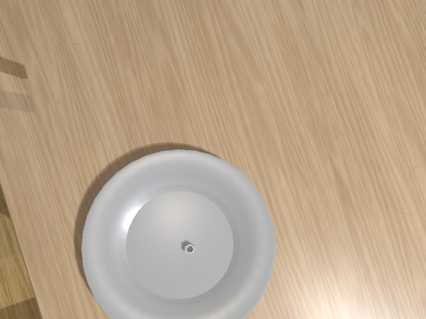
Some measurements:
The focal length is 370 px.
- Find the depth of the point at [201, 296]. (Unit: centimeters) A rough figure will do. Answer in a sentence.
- That's 36cm.
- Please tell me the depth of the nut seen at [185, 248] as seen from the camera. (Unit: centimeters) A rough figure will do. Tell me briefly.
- Roughly 36cm from the viewpoint.
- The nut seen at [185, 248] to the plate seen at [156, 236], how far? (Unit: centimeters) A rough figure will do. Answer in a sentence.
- That's roughly 3cm.
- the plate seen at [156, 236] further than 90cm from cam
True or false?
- false
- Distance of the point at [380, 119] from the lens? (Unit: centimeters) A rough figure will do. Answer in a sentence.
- The depth is 41cm.
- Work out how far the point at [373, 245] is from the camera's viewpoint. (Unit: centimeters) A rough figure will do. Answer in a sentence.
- Its depth is about 39cm.
